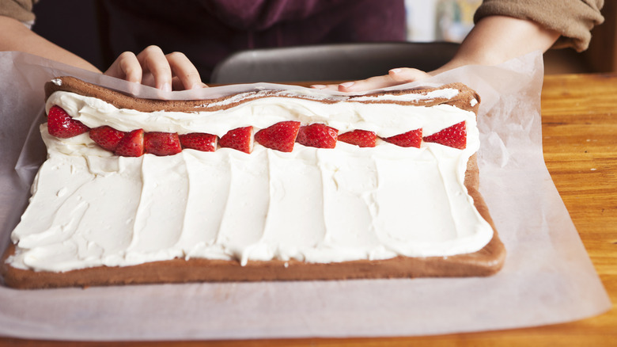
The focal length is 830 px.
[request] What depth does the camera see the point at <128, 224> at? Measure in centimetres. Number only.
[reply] 57.2
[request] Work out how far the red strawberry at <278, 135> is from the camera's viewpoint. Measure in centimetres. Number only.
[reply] 62.3
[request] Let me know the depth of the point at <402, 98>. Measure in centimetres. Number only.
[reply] 63.7
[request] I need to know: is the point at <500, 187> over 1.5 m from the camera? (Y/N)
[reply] N
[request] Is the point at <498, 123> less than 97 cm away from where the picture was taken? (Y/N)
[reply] Y
